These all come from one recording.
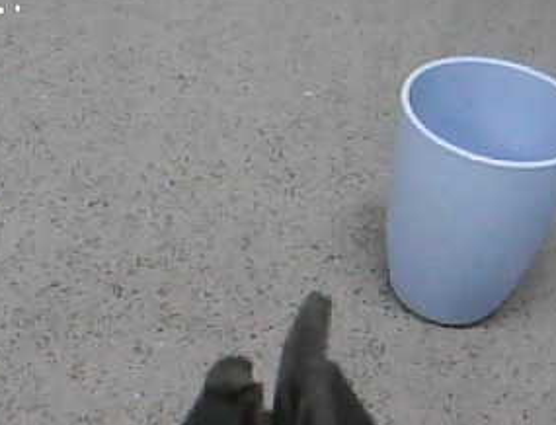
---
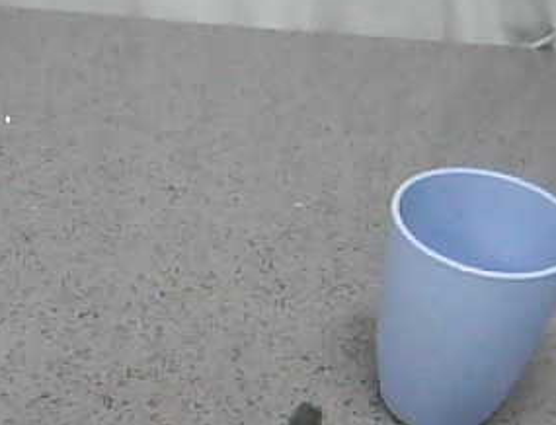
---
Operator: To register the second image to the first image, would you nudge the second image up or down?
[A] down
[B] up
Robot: B
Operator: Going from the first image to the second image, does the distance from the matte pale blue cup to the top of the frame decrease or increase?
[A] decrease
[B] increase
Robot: B
